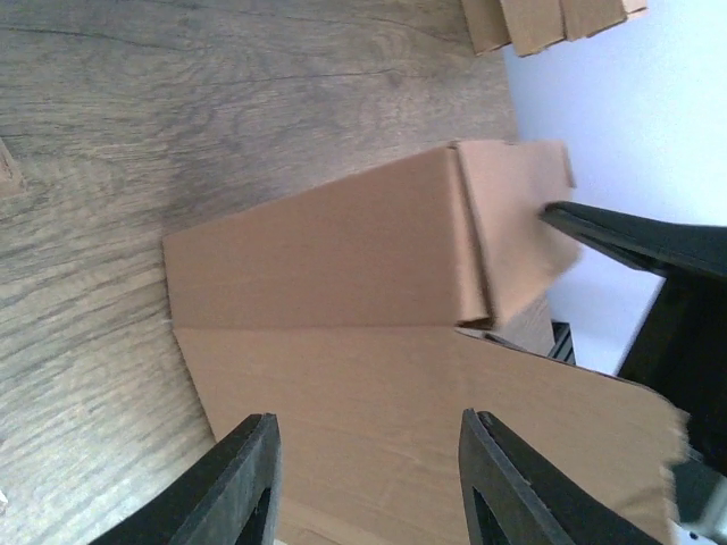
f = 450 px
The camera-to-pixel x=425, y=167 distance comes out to 0.123 meters.
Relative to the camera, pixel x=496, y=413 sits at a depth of 0.128 meters.
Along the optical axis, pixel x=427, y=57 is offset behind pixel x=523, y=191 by 0.289 meters.
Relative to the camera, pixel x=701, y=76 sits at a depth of 0.497 meters.
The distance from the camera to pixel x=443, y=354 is 0.130 meters.
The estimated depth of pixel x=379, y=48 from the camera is 0.381 meters.
